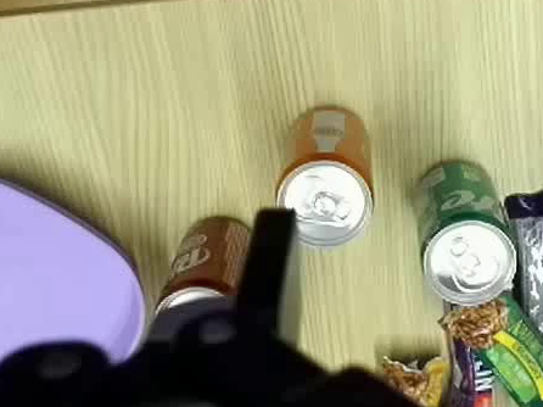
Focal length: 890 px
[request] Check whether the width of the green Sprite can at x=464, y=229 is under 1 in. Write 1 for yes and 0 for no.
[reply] 0
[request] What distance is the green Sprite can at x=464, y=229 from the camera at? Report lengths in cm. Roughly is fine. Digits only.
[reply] 51
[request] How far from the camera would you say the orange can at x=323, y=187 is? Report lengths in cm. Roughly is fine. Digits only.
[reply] 50
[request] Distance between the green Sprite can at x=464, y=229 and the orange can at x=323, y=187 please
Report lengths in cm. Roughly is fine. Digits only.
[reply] 9
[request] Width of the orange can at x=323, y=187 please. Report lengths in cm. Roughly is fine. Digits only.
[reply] 5
